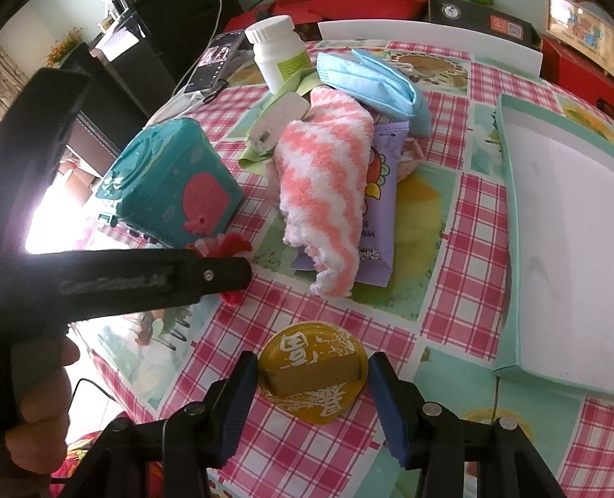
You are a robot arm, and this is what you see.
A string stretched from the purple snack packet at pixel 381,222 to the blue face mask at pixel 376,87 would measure 9.5 cm.
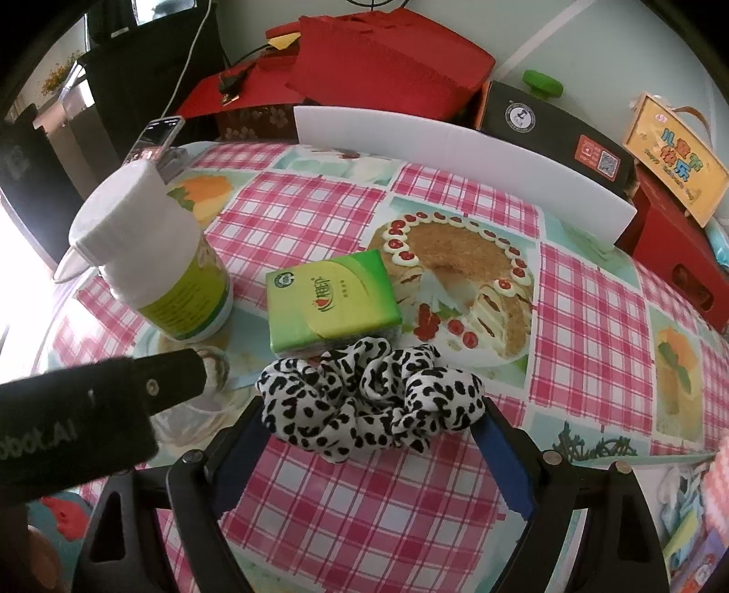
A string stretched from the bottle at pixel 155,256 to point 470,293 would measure 17.0 cm.
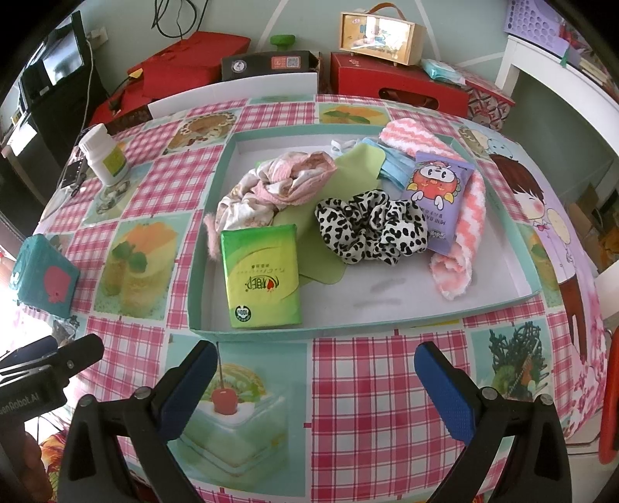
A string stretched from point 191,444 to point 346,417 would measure 11.7 cm.
